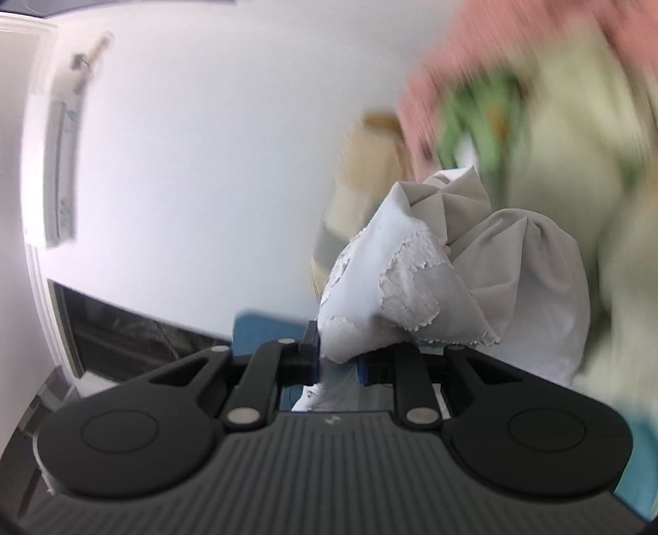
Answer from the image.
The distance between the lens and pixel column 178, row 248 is 1286 mm.
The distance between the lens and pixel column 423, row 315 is 85 mm.
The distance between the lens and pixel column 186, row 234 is 1256 mm.
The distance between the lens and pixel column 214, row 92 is 1003 mm.
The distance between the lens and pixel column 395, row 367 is 79 mm.
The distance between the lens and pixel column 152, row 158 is 1091 mm.
